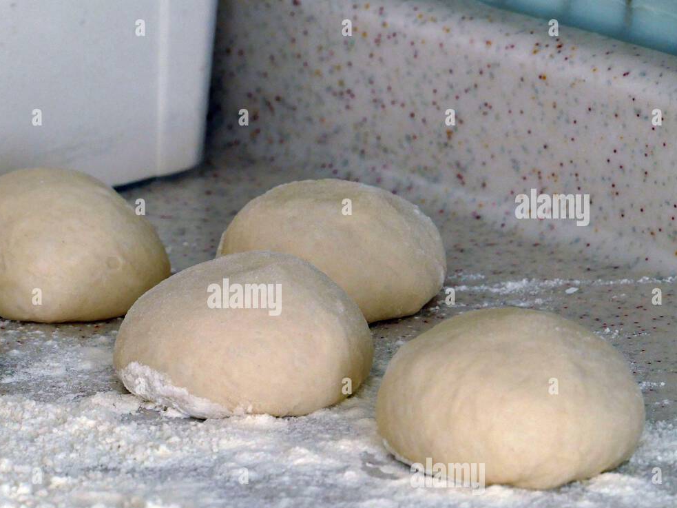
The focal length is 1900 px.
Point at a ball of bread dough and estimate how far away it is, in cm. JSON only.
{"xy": [510, 399], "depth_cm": 73.4}
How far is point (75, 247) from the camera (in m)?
0.898
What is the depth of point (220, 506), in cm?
72.8
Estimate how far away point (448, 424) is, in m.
0.742
